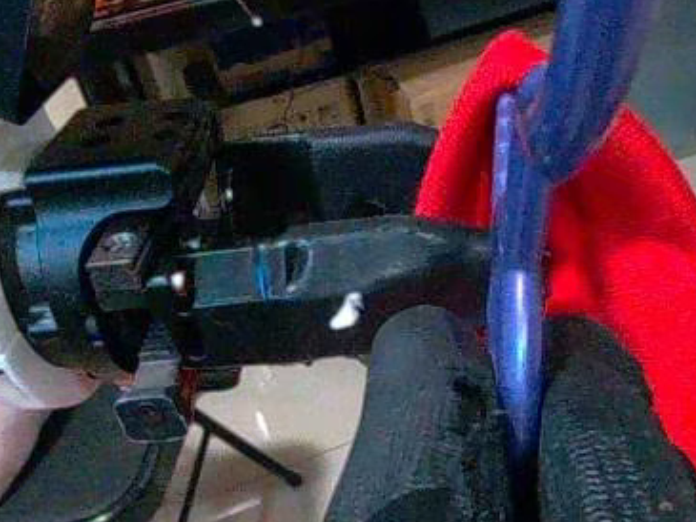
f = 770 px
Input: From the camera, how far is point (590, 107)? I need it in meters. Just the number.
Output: 0.059
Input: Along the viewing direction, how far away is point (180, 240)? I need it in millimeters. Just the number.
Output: 153
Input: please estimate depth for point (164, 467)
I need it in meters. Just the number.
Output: 0.872
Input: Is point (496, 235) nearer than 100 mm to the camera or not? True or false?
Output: true
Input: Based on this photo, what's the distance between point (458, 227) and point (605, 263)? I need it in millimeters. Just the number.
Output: 28
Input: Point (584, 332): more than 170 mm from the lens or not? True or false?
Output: false
